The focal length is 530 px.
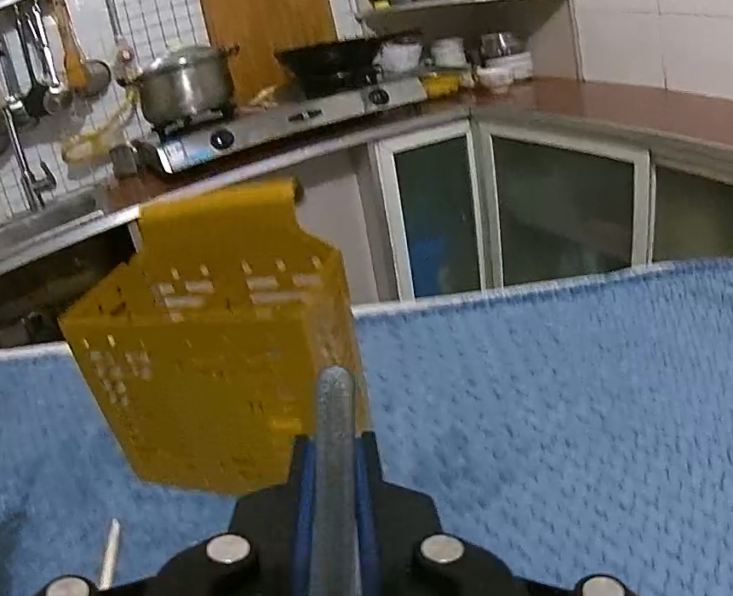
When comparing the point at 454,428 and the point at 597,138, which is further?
the point at 597,138

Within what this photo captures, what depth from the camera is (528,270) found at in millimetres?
1443

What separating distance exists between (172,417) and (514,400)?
219 mm

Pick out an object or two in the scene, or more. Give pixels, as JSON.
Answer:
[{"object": "grey metal utensil handle", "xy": [336, 494]}]

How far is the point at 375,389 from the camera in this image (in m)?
0.377

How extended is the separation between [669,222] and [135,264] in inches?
40.22

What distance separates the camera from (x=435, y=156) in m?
1.337

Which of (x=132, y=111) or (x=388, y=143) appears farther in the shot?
(x=132, y=111)

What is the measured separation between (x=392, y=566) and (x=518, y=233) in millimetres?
1420

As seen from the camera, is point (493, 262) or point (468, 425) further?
point (493, 262)

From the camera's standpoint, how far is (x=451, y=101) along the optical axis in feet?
4.563

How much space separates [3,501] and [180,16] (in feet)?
4.978

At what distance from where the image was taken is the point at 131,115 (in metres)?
1.406

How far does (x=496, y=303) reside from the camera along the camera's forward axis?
17.75 inches

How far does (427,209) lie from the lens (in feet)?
4.555

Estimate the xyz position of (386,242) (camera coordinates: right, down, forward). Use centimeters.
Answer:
(5.2, -14.6, 137.0)

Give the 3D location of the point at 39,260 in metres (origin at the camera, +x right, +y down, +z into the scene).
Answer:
(-0.718, -0.089, 0.996)

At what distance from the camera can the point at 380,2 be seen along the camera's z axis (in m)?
1.628
